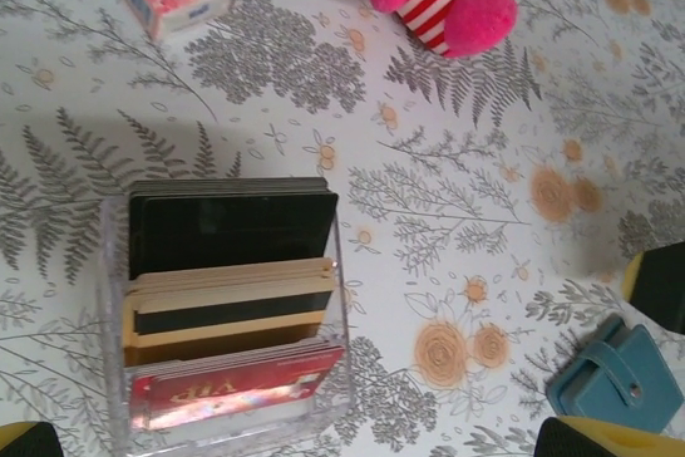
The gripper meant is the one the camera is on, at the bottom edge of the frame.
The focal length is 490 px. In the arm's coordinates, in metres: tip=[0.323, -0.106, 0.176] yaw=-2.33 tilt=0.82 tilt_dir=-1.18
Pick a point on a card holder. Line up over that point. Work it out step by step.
Card holder: pixel (619, 382)
Going straight down, the gripper lands at: (170, 421)
Error right in the picture ≈ 0.303 m
Error up in the picture ≈ 0.018 m
Picture right, in the arm's axes = (cos(yaw), sin(yaw)) = (cos(-2.33), sin(-2.33)) = (-0.688, -0.725)
Picture up, in the arm's axes = (-sin(yaw), cos(yaw)) = (0.725, -0.688)
Move = error right × picture right + error up × picture up = 0.303 × (-0.688, -0.725) + 0.018 × (0.725, -0.688) = (-0.195, -0.232) m
Goal = tip + move = (0.323, -0.106) + (-0.195, -0.232) = (0.128, -0.338) m
Distance to move = √((-0.195)² + (-0.232)²) = 0.303 m
Lined up before moving (within 0.02 m)? 0.303 ≥ 0.02, so no
